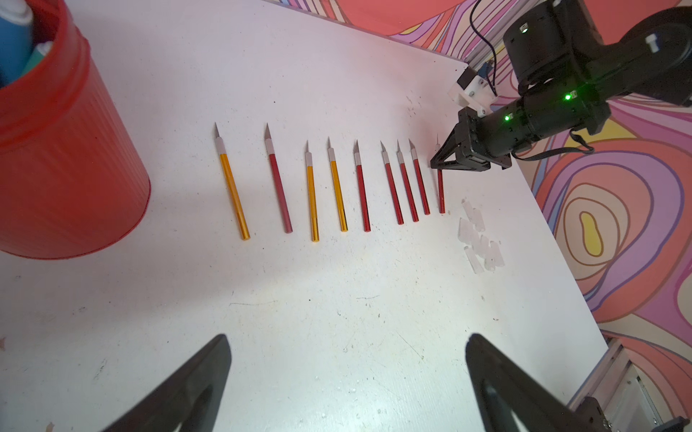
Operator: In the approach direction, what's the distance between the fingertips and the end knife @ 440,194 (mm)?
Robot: 321
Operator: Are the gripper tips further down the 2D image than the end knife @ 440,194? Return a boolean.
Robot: true
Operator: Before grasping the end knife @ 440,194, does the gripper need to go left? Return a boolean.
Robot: false
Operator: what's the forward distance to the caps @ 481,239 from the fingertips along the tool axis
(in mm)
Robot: 296
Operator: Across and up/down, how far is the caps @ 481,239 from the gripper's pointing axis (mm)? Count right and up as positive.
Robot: [236, -144]
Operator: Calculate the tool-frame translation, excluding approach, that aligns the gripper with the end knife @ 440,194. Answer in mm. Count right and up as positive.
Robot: [161, -74]
